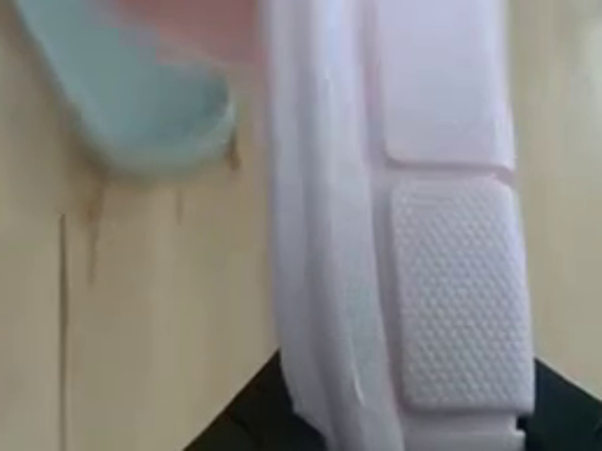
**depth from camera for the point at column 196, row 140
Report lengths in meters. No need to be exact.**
0.36m

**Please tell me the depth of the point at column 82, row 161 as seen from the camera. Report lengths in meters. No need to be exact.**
0.37m

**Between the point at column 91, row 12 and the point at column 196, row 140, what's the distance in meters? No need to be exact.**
0.09m

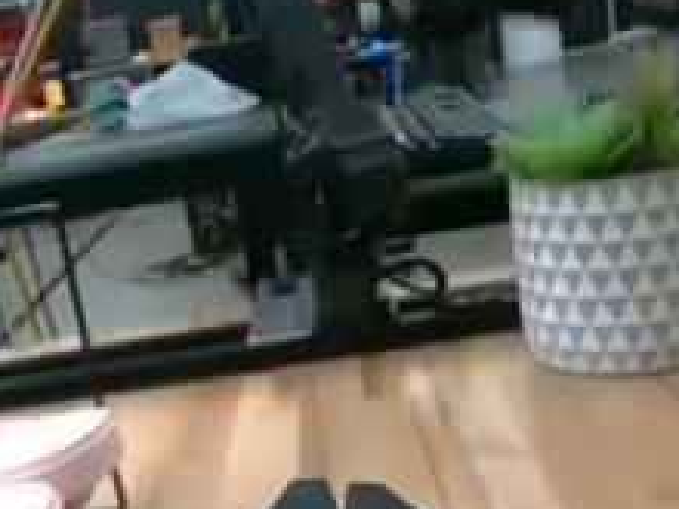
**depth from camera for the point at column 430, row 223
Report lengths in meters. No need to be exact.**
0.72m

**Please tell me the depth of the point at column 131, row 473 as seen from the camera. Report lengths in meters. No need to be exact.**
0.48m

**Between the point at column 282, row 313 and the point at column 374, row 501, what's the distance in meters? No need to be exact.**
0.53m

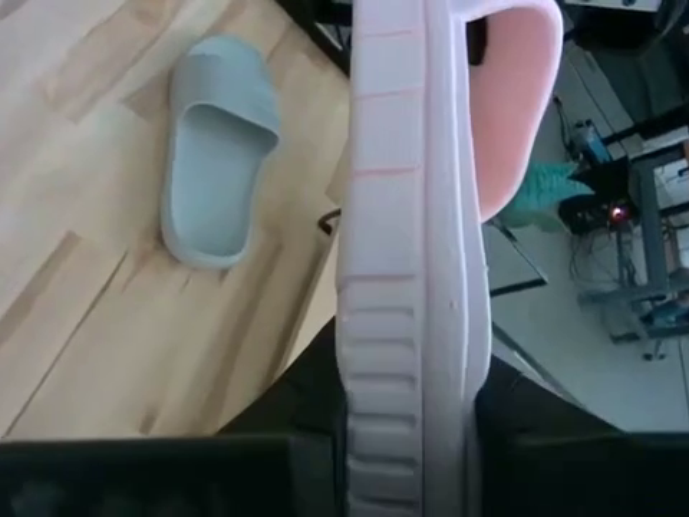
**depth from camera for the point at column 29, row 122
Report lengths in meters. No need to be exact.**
0.37m

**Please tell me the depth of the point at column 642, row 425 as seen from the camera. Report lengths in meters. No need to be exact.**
3.43m

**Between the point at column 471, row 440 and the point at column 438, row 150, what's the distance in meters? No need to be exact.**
0.05m

